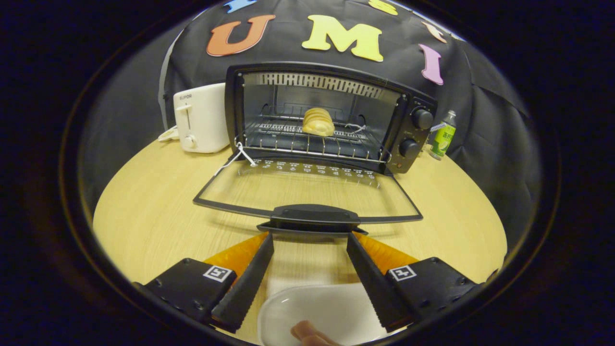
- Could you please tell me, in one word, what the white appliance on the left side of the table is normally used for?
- Toasting
- From where this photo was taken, how far away is the bread at pixel (318, 121)? Roughly is fine. Spell it out.
- twenty-one centimetres
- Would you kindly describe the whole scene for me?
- A two-jawed gripper with black and orange parts is held over a light wooden table, facing a black appliance with its glass door lowered and a pale, rounded food item inside. A white appliance stands to the left, a small green bottle is on the right, and a white dish is at the bottom of the view. Colourful letters are fixed to the dark backdrop behind.
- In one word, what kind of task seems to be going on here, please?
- Cooking
- How far back from the lens is the door handle at pixel (314, 215)? Roughly is fine. Spell it out.
- thirteen centimetres
- distance camera the white toaster at pixel (202, 117)
Roughly is fine. Spell it out.
- twenty-one centimetres
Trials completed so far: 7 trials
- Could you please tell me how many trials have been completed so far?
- 7 trials
